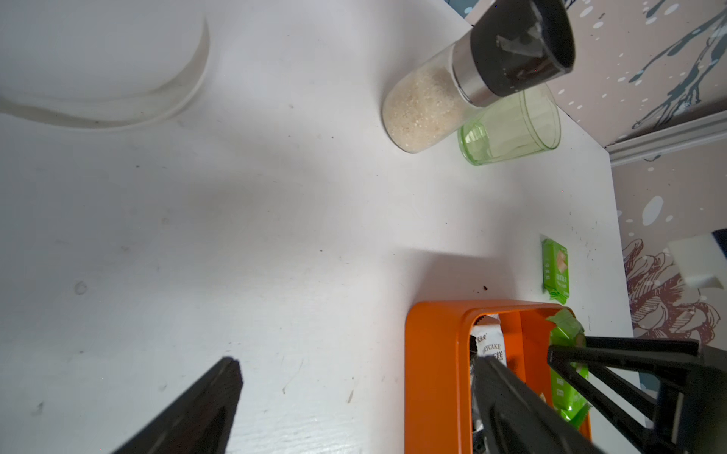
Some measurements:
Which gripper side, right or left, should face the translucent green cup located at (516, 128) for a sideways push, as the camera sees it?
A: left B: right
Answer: B
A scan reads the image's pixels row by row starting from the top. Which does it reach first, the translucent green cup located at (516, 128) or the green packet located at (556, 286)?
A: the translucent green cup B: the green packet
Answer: A
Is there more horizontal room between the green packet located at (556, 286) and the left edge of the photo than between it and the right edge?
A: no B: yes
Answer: B
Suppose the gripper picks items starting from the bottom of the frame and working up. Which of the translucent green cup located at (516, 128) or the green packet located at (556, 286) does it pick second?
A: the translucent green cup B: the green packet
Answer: A
